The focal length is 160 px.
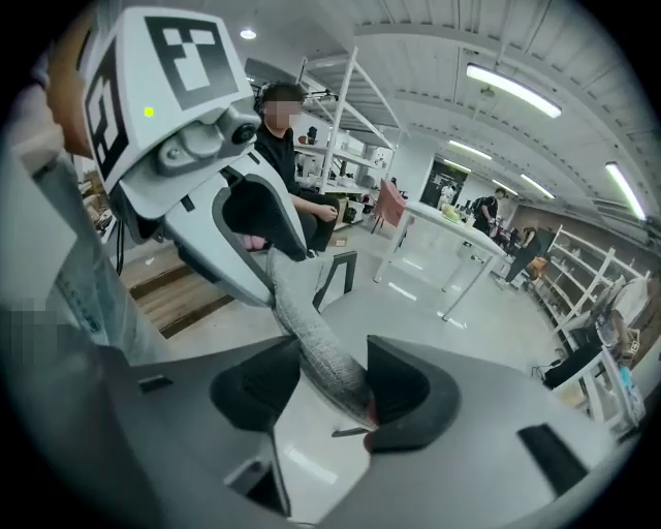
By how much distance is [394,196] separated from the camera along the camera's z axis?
2086 millimetres

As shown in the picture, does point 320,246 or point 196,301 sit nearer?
point 196,301

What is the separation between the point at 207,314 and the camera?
788 millimetres

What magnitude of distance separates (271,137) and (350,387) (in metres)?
1.021

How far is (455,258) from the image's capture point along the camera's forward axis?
2.549 m

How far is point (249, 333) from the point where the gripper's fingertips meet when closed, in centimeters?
93.9

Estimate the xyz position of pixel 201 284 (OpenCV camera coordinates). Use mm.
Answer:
(-894, 167, 863)

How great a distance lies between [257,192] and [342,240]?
5.666 feet

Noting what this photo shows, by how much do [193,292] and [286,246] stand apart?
109.1cm

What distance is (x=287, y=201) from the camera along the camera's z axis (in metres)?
0.138

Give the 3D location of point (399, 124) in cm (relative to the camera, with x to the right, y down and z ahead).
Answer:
(111.1, -229.3, 200.5)

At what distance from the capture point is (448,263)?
2261mm

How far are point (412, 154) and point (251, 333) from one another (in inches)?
274.12

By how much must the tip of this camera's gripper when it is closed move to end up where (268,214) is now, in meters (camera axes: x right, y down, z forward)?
(-0.055, -0.096, 0.031)

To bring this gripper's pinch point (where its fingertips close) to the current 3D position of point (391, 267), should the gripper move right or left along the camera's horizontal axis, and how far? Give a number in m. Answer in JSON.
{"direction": "right", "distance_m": 0.701}

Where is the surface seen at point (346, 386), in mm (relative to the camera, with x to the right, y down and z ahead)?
(8, 77, 79)

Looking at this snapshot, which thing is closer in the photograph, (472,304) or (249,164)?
(249,164)

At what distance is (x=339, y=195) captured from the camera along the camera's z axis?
1.799 metres

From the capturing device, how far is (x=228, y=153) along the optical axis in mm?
84

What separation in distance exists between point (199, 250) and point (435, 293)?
1.899 m

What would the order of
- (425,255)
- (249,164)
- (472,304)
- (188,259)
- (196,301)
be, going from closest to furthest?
(188,259), (249,164), (196,301), (472,304), (425,255)

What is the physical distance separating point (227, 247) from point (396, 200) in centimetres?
236.9

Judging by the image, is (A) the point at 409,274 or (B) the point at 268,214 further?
(A) the point at 409,274

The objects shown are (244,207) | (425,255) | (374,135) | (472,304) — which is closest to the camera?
(244,207)

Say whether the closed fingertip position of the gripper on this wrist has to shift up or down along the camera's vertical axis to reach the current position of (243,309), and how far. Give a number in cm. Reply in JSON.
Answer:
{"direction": "down", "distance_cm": 27.4}

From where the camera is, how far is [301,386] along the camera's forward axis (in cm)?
67.0

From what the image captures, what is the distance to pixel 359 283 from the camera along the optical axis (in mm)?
1385
